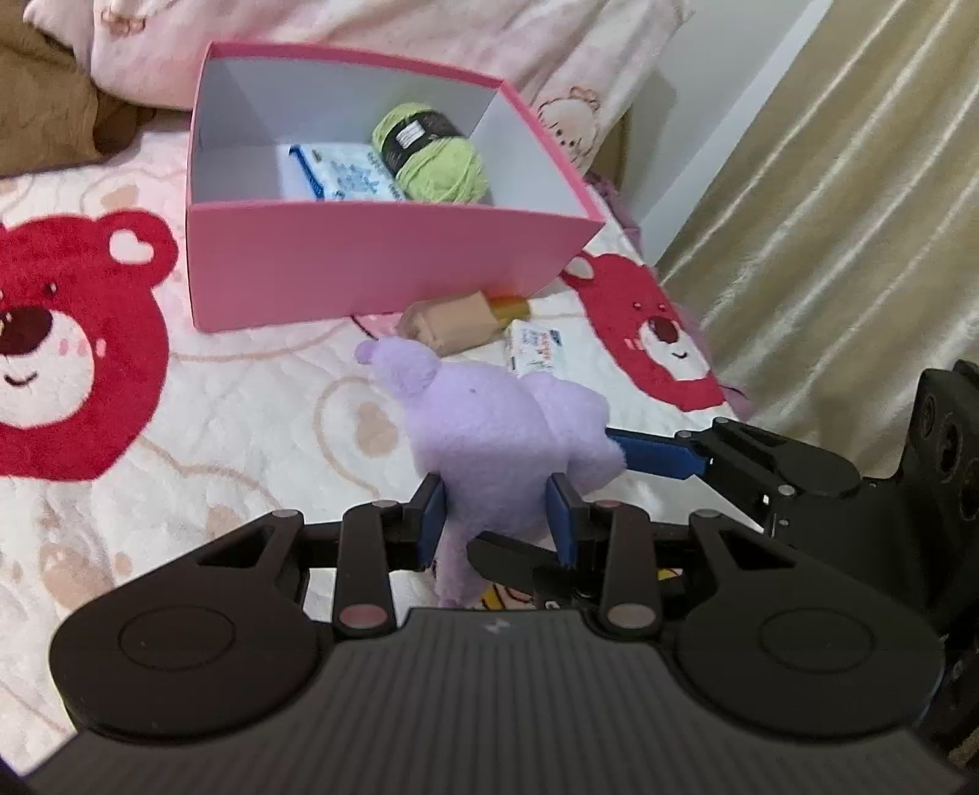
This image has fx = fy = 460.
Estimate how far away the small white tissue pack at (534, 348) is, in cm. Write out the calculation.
Actual span ≈ 4.8 cm
Edge pixels: (504, 346), (563, 350)
Span in pixels = sqrt((563 - 504)^2 + (350 - 346)^2) = 59 px
Distance = focal length * actual span / span in pixels = 460 * 4.8 / 59 = 37.4 cm
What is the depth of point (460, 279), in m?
0.32
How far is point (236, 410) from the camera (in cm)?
23.0
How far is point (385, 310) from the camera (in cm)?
31.5
